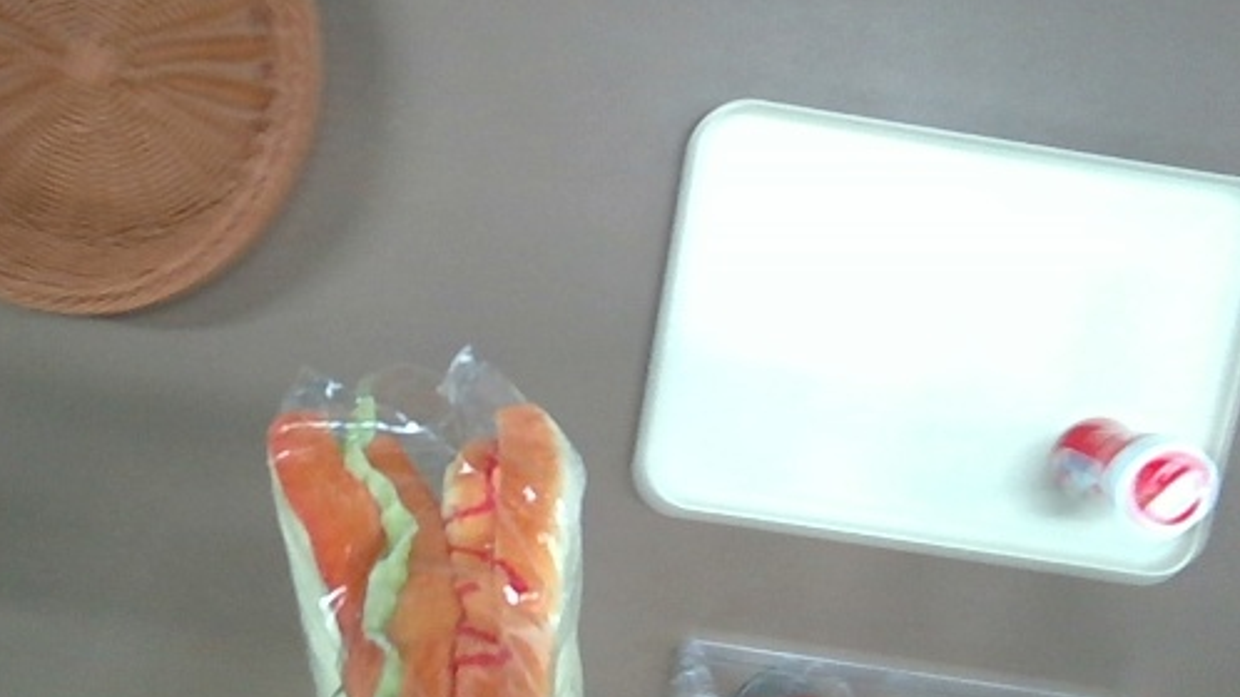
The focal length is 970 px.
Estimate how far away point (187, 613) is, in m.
0.653
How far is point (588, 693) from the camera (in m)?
0.661
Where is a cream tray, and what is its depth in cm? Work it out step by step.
Location: (917, 334)
Endpoints: (925, 550), (990, 140)
Size in pixels = √((990 − 925)² + (550 − 140)²) = 415 px
Actual size ≈ 27.2 cm
Distance = focal length × actual size ÷ size in pixels = 970 × 27.2 ÷ 415 = 63.6 cm
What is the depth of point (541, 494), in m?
0.151
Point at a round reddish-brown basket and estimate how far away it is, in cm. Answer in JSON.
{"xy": [65, 48], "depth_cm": 58.6}
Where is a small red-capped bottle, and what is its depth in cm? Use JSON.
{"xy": [1134, 474], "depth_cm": 56.6}
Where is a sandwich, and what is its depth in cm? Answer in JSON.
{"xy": [439, 608], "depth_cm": 13.5}
